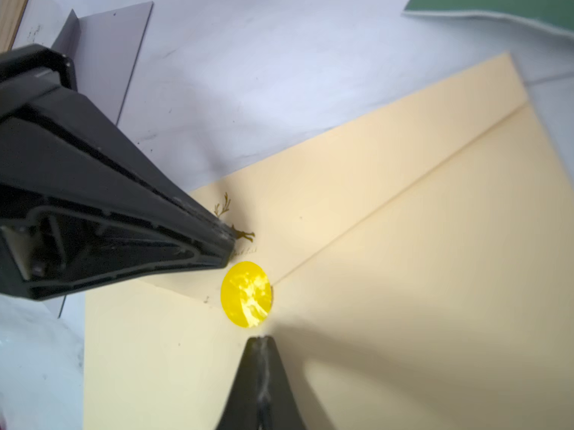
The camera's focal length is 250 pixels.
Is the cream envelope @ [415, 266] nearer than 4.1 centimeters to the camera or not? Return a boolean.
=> False
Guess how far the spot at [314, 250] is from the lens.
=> 9.9 centimeters
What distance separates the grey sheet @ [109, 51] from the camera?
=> 18.4 centimeters
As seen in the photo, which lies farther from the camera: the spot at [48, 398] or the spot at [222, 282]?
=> The spot at [48, 398]
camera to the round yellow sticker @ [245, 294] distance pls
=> 10.1 centimeters
